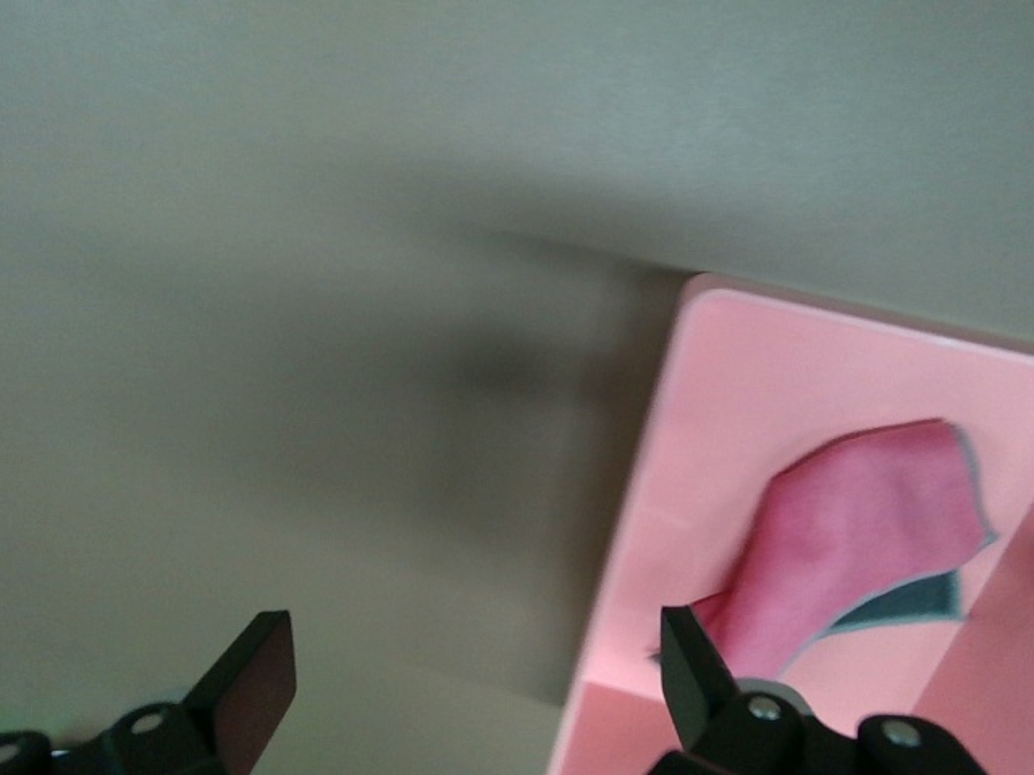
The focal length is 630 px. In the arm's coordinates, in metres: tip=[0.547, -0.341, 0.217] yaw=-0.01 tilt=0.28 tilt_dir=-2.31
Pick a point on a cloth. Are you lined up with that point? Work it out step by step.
Cloth: at (874, 512)
Spot straight below the gripper: (570, 370)
Error right in the image ≈ 0.183 m
Error up in the image ≈ -0.080 m
Image right, in the arm's axes = (cos(yaw), sin(yaw)) = (cos(-0.01), sin(-0.01)) = (1.000, -0.010)
Image up, in the arm's axes = (-sin(yaw), cos(yaw)) = (0.010, 1.000)
Move = error right × image right + error up × image up = 0.183 × (1.000, -0.010) + (-0.080) × (0.010, 1.000) = (0.182, -0.082) m
New position = tip + move = (0.547, -0.341) + (0.182, -0.082) = (0.729, -0.423) m
Distance to move = √(0.182² + (-0.082)²) = 0.200 m
Lined up (within 0.02 m)? 0.200 ≥ 0.02, so no
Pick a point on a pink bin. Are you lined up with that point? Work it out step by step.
Pink bin: at (773, 375)
Spot straight below the gripper: (570, 370)
Error right in the image ≈ 0.115 m
Error up in the image ≈ 0.003 m
Image right, in the arm's axes = (cos(yaw), sin(yaw)) = (cos(-0.01), sin(-0.01)) = (1.000, -0.010)
Image up, in the arm's axes = (-sin(yaw), cos(yaw)) = (0.010, 1.000)
Move = error right × image right + error up × image up = 0.115 × (1.000, -0.010) + 0.003 × (0.010, 1.000) = (0.115, 0.002) m
New position = tip + move = (0.547, -0.341) + (0.115, 0.002) = (0.662, -0.339) m
Distance to move = √(0.115² + 0.002²) = 0.115 m
Lined up (within 0.02 m)? 0.115 ≥ 0.02, so no
